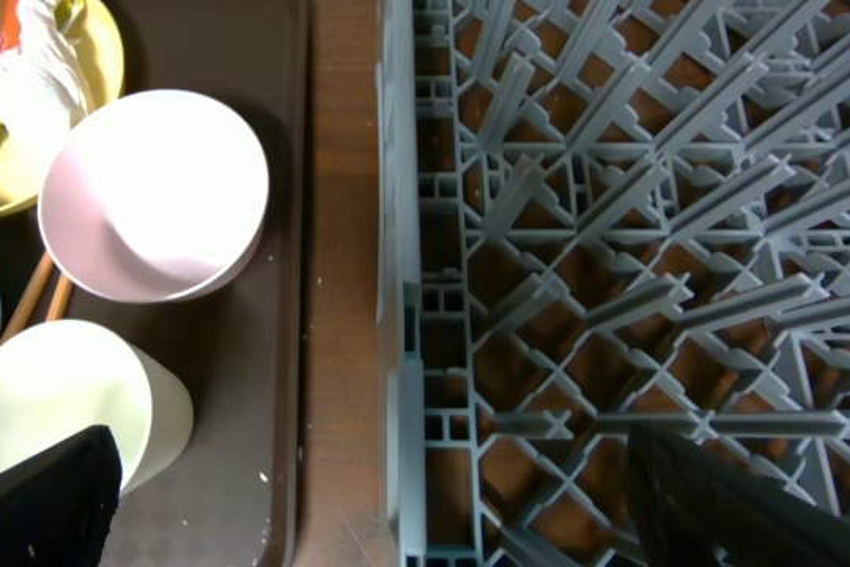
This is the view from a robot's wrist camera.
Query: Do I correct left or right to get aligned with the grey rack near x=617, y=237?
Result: right
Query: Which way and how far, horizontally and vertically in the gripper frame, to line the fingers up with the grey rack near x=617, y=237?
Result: right 5.6 in, down 1.0 in
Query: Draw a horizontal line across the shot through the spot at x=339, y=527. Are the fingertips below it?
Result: no
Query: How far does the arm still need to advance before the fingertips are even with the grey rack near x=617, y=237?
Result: roughly 7.8 in
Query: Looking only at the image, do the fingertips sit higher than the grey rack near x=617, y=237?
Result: no
